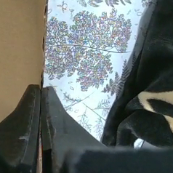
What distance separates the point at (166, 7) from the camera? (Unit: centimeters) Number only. 39.7
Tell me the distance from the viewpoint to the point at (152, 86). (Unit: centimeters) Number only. 41.3
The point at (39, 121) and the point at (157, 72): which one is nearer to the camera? point at (39, 121)
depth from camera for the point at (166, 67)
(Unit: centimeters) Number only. 40.3
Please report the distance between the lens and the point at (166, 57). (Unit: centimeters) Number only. 39.8
